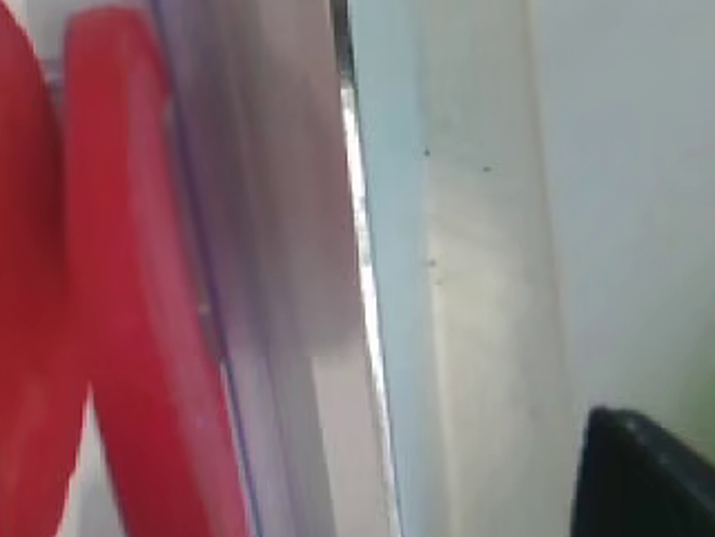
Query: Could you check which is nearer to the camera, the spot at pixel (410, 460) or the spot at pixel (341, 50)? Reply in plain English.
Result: Going with the spot at pixel (341, 50).
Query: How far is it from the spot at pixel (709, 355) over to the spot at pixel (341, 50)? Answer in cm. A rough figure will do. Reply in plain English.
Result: roughly 8 cm
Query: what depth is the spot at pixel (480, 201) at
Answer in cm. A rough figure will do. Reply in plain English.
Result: That's 18 cm.
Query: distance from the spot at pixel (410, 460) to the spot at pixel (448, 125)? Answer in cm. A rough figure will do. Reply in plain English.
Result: I get 7 cm.
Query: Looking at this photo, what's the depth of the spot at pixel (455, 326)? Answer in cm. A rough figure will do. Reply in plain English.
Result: Estimated at 19 cm.
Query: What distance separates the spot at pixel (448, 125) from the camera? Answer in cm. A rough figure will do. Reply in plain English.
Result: Close to 17 cm.
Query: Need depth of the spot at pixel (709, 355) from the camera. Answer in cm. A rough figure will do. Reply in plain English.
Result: I'd say 19 cm.
